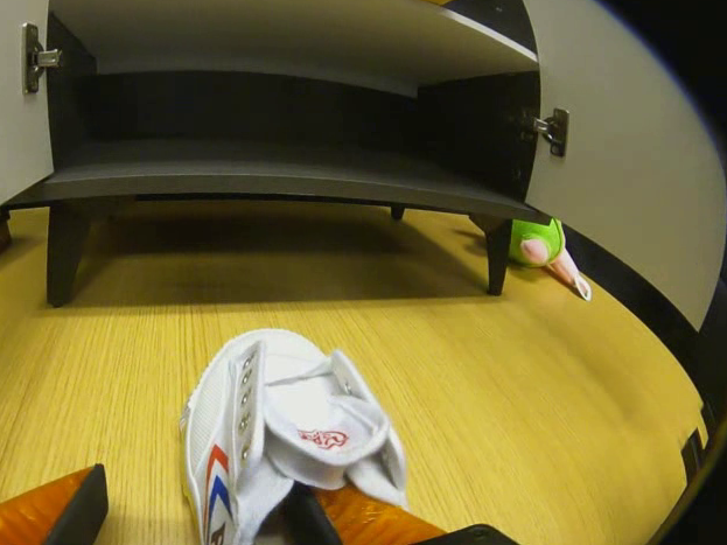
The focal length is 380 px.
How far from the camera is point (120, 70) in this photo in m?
0.334

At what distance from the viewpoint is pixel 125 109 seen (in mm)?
365

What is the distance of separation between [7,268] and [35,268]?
0.121ft

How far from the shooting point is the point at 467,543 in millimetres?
76

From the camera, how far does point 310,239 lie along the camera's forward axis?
45.7 centimetres

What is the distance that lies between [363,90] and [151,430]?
1.768 ft

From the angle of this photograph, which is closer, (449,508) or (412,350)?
(449,508)

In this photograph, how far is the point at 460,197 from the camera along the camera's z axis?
0.325 m

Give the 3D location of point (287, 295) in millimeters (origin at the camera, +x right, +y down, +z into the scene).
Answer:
(-68, 24, 328)

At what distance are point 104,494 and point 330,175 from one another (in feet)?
0.897

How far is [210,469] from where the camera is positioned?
0.369 feet

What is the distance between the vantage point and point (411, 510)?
0.164 meters

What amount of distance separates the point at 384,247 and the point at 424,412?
0.284m

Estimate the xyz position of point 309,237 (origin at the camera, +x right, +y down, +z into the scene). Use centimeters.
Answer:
(-6.6, -4.9, 46.4)

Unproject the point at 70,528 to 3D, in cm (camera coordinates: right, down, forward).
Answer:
(-7.9, 9.0, 6.1)

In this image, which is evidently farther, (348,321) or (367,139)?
(367,139)

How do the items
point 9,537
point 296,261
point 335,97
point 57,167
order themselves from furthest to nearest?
point 335,97
point 296,261
point 57,167
point 9,537

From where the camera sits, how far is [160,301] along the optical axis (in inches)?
10.83

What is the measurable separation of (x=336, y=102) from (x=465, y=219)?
36.0 cm

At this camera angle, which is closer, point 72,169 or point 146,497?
point 146,497

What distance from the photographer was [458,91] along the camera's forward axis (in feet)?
1.488

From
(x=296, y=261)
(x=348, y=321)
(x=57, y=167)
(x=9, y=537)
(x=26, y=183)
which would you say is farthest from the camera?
(x=296, y=261)

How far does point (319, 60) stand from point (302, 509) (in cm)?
51.9
